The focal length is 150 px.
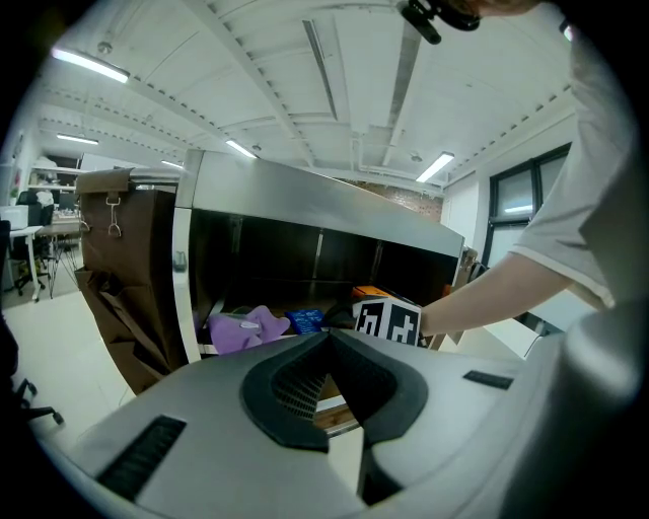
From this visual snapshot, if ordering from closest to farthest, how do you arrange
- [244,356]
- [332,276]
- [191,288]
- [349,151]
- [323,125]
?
[244,356]
[191,288]
[332,276]
[323,125]
[349,151]

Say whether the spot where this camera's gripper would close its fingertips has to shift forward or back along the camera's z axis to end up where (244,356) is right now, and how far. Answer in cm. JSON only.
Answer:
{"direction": "back", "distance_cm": 4.1}

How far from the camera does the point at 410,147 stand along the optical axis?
91.06 inches

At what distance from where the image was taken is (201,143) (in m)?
2.541

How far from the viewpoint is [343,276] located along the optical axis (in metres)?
0.795

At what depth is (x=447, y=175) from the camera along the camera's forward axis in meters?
2.856

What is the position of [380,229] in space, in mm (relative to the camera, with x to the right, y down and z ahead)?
(101, -53, 272)

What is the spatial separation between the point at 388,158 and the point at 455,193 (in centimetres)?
177.3

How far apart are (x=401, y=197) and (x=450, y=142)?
1778 millimetres

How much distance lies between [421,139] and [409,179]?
136.6cm

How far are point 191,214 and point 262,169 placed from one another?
0.110m

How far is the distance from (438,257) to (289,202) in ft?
1.952

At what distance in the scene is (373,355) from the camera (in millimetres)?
72

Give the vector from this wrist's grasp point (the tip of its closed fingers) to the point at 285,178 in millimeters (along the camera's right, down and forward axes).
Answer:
(-63, -162, 82)

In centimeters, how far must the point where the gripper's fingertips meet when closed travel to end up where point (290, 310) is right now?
32.5

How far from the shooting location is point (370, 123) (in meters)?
1.586

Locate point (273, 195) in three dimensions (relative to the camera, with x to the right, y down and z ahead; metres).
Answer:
(-0.070, -0.085, 0.190)

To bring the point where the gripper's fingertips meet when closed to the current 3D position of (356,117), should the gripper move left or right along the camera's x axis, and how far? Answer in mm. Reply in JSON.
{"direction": "right", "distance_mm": 379}

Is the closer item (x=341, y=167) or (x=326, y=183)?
(x=326, y=183)

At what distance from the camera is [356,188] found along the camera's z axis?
0.235 meters

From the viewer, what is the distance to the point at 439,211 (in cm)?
334.9

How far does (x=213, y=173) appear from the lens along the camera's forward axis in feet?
0.507

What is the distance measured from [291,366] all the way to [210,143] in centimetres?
464.6

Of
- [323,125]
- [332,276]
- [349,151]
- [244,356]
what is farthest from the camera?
[349,151]

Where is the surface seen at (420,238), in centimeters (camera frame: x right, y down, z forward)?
(22.1, -4.6, 32.6)

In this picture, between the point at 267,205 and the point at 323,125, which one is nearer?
the point at 267,205
